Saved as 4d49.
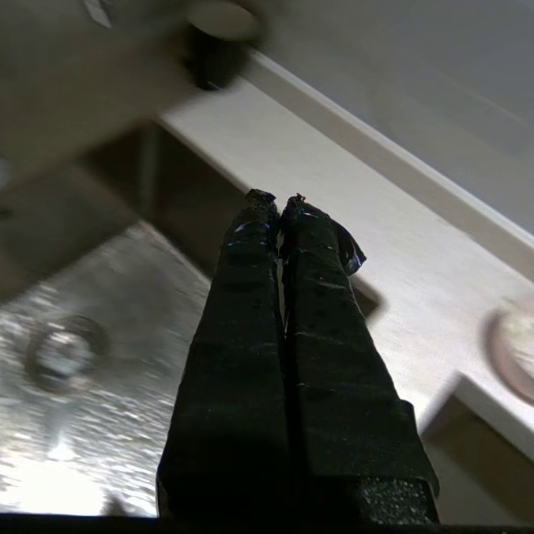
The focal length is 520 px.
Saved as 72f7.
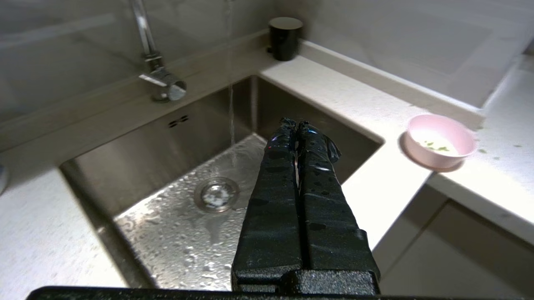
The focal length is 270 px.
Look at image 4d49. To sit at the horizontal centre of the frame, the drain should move right.
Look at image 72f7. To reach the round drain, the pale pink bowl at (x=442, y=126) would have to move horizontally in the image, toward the left.
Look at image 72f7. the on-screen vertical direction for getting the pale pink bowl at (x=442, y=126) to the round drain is down
